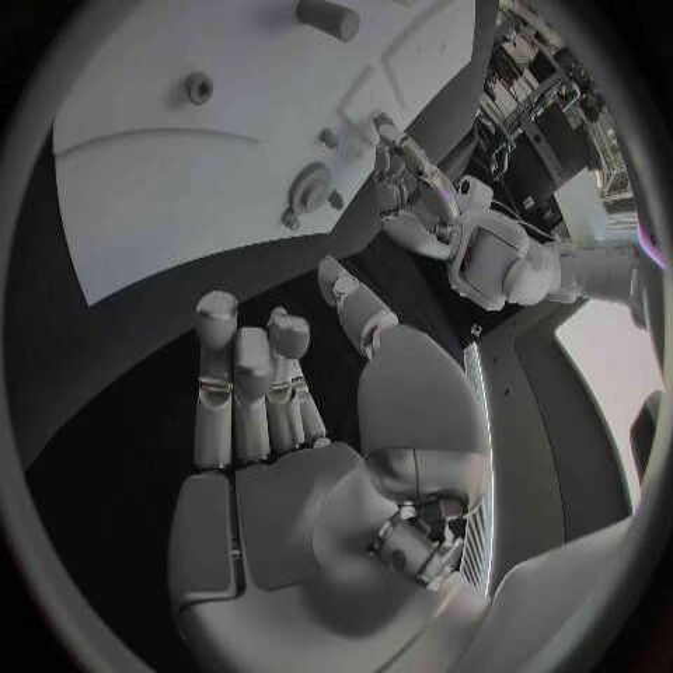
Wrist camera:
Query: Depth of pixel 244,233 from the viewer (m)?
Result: 0.19 meters
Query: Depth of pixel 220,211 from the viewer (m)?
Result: 0.14 meters
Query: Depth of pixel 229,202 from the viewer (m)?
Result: 0.14 meters
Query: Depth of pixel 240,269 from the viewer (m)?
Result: 0.25 meters
